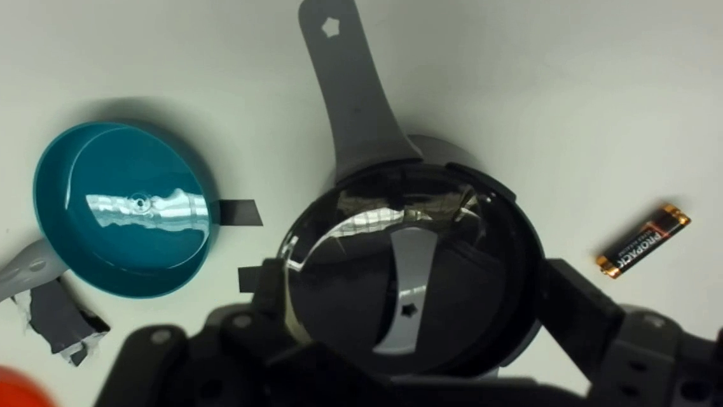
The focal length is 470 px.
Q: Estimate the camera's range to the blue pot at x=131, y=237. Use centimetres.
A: 31.4 centimetres
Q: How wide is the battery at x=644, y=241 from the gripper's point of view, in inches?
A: 0.7 inches
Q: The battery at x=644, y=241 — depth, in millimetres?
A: 256 millimetres
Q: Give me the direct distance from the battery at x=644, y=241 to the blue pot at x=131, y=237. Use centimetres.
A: 31.0 centimetres
